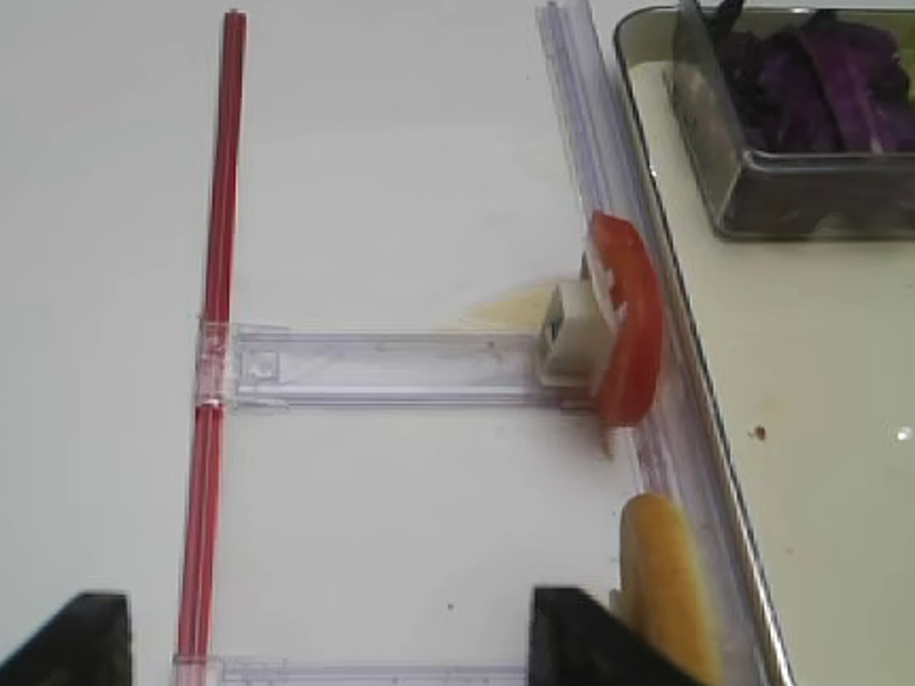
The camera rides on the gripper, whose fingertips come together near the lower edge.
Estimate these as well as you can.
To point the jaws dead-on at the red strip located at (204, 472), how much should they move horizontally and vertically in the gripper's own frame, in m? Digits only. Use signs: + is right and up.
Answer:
-0.042, -0.082
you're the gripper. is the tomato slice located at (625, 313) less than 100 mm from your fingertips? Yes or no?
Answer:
no
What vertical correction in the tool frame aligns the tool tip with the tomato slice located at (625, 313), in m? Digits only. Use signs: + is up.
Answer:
-0.022
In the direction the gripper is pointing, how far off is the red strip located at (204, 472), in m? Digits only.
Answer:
0.239
